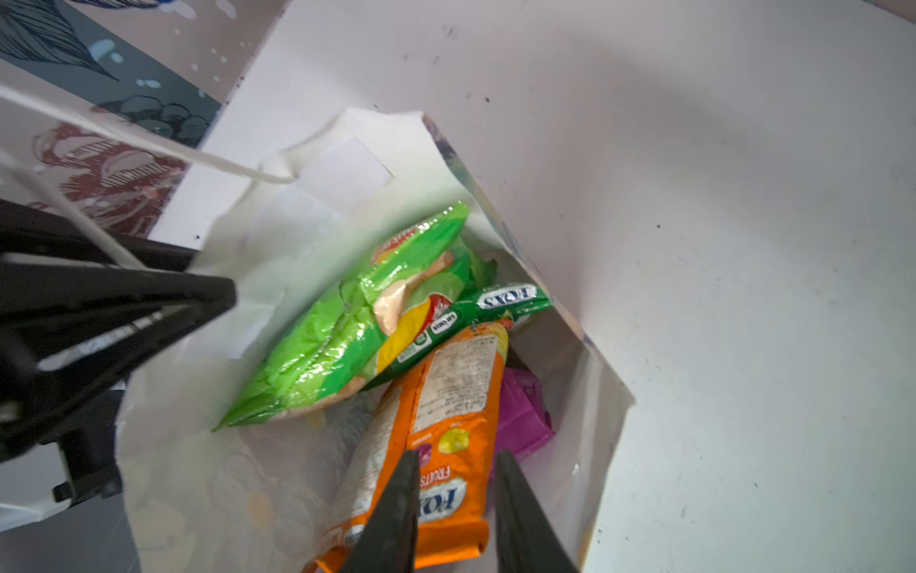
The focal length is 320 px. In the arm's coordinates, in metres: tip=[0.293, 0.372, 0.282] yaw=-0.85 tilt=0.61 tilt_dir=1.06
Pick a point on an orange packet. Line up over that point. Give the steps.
Orange packet: pixel (446, 397)
Going straight down, the gripper lands at: (488, 408)
Gap right in the picture ≈ -0.026 m
Gap up in the picture ≈ 0.001 m
Picture right, in the arm's axes = (cos(yaw), sin(yaw)) = (cos(-0.85), sin(-0.85)) = (0.660, -0.751)
Picture up, in the arm's axes = (-sin(yaw), cos(yaw)) = (0.751, 0.660)
Move = gap right * picture right + gap up * picture up = -0.026 * (0.660, -0.751) + 0.001 * (0.751, 0.660) = (-0.016, 0.020) m
Target = tip + move = (0.293, 0.372) + (-0.016, 0.020) = (0.277, 0.392) m
Distance to move = sqrt((-0.016)^2 + 0.020^2) = 0.026 m
Already lined up (within 0.02 m)? 0.026 >= 0.02, so no
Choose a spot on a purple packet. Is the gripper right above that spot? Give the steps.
Purple packet: pixel (525, 417)
Going straight down, the gripper lands at: (488, 408)
Gap right in the picture ≈ 0.017 m
Gap up in the picture ≈ -0.017 m
Picture right, in the arm's axes = (cos(yaw), sin(yaw)) = (cos(-0.85), sin(-0.85)) = (0.660, -0.751)
Picture up, in the arm's axes = (-sin(yaw), cos(yaw)) = (0.751, 0.660)
Move = gap right * picture right + gap up * picture up = 0.017 * (0.660, -0.751) + (-0.017) * (0.751, 0.660) = (-0.002, -0.024) m
Target = tip + move = (0.293, 0.372) + (-0.002, -0.024) = (0.291, 0.348) m
Distance to move = sqrt((-0.002)^2 + (-0.024)^2) = 0.024 m
Lined up (within 0.02 m)? 0.024 >= 0.02, so no
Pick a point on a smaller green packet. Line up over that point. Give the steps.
Smaller green packet: pixel (495, 303)
Going straight down, the gripper lands at: (488, 408)
Gap right in the picture ≈ -0.003 m
Gap up in the picture ≈ 0.052 m
Picture right, in the arm's axes = (cos(yaw), sin(yaw)) = (cos(-0.85), sin(-0.85)) = (0.660, -0.751)
Picture up, in the arm's axes = (-sin(yaw), cos(yaw)) = (0.751, 0.660)
Move = gap right * picture right + gap up * picture up = -0.003 * (0.660, -0.751) + 0.052 * (0.751, 0.660) = (0.037, 0.037) m
Target = tip + move = (0.293, 0.372) + (0.037, 0.037) = (0.330, 0.409) m
Distance to move = sqrt(0.037^2 + 0.037^2) = 0.052 m
Already lined up (within 0.02 m)? 0.052 >= 0.02, so no
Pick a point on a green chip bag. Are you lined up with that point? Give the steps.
Green chip bag: pixel (342, 342)
Going straight down, the gripper lands at: (488, 408)
Gap right in the picture ≈ -0.079 m
Gap up in the picture ≈ 0.028 m
Picture right, in the arm's axes = (cos(yaw), sin(yaw)) = (cos(-0.85), sin(-0.85)) = (0.660, -0.751)
Picture up, in the arm's axes = (-sin(yaw), cos(yaw)) = (0.751, 0.660)
Move = gap right * picture right + gap up * picture up = -0.079 * (0.660, -0.751) + 0.028 * (0.751, 0.660) = (-0.031, 0.078) m
Target = tip + move = (0.293, 0.372) + (-0.031, 0.078) = (0.262, 0.450) m
Distance to move = sqrt((-0.031)^2 + 0.078^2) = 0.084 m
Lined up (within 0.02 m)? 0.084 >= 0.02, so no
